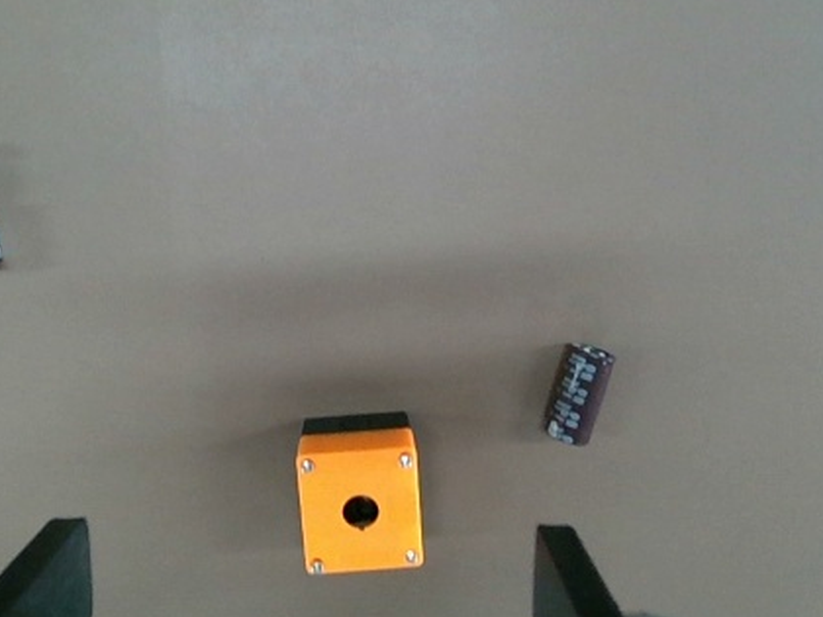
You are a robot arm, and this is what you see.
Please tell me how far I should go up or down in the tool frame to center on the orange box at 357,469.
It's 4 in down in the gripper's frame.
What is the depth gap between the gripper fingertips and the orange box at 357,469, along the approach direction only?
Looks like 11 in.
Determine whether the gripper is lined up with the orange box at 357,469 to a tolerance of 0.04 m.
no
